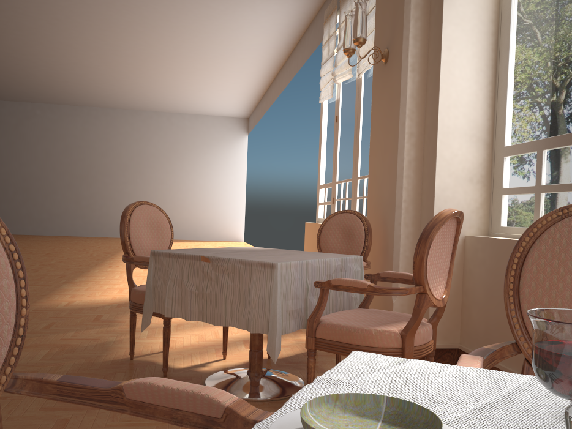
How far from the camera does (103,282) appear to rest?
6.43 m

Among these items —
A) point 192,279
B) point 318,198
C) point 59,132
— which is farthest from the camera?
point 59,132

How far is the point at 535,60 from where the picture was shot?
2874 mm

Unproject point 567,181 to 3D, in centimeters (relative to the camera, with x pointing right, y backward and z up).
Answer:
(133, -259, 16)

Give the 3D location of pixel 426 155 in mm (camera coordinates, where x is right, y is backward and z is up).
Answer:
(845, -3285, 353)

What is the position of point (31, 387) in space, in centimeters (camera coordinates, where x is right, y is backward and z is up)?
(-38, -81, -26)

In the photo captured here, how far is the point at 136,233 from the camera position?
3.17 metres

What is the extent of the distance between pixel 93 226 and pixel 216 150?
449 centimetres

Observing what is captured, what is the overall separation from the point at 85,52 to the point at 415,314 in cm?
1058

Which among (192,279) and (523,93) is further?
(523,93)

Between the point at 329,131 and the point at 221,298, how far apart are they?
4928 mm

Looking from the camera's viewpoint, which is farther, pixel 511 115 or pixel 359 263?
pixel 511 115

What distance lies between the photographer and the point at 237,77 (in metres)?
12.5

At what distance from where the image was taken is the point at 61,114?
16.6 metres

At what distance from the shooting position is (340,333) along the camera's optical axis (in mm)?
2230

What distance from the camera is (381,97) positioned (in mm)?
3674

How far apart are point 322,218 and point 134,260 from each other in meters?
4.39

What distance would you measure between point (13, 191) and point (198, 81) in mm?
7447

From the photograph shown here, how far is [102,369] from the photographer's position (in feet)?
9.56

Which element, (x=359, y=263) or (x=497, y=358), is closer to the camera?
(x=497, y=358)

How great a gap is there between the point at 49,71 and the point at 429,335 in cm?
1258

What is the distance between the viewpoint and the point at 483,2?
3.20 metres

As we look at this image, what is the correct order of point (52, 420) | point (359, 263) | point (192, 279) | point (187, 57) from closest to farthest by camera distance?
point (52, 420), point (192, 279), point (359, 263), point (187, 57)
